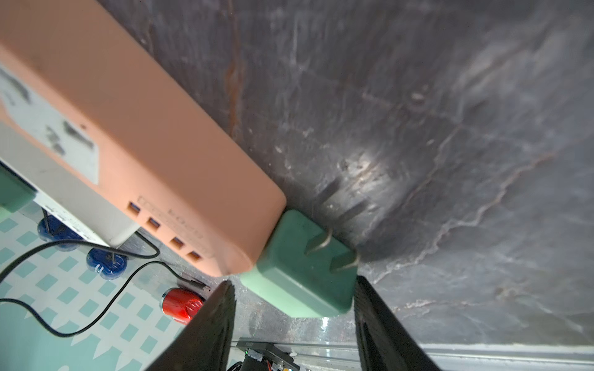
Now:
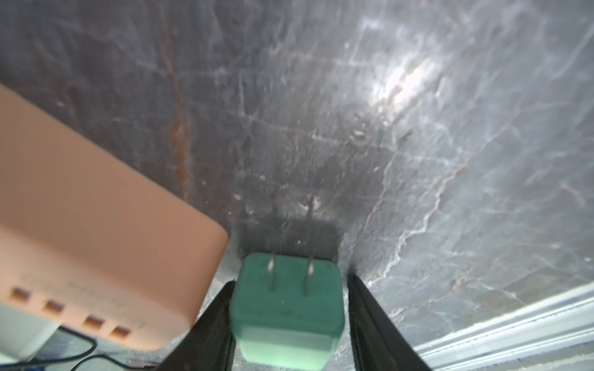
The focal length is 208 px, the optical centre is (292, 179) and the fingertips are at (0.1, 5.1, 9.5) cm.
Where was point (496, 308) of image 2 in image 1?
[550, 335]
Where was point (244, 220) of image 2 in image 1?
[282, 174]
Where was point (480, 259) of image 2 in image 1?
[543, 274]
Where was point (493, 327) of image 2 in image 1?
[539, 355]
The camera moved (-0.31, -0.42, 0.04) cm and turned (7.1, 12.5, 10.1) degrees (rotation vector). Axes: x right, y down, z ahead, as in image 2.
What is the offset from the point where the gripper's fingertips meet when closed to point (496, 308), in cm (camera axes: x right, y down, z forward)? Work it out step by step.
In image 1: (550, 335)
Lens distortion: small
Corrected for the turn = (550, 335) rotated by (-7.1, -12.5, -10.1) degrees = (492, 299)
Disparity in y = 299 − 308 = -9 px, too small to triangulate
Depth ≈ 10.0 cm
Right of the camera ≈ 9.9 cm
Down from the camera ≈ 5.8 cm
Offset = (right, down, depth) − fingertips = (9.9, 5.8, 10.0) − (0.1, 5.1, 9.5) = (9.8, 0.7, 0.5) cm
Between the fingers? no
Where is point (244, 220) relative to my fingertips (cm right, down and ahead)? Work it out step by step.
In image 1: (282, 174)
Lens distortion: small, but non-square pixels can throw off triangulation
Depth ≈ 8.3 cm
Right of the camera = (x − centre x) × depth / focal length = (244 − 292) × 8.3 / 208 = -1.9 cm
Down from the camera = (y − centre y) × depth / focal length = (220 − 179) × 8.3 / 208 = 1.6 cm
Offset = (right, down, depth) − fingertips = (-1.9, 1.6, 8.3) − (0.1, 5.1, 9.5) = (-2.0, -3.5, -1.2) cm
Between the fingers? no
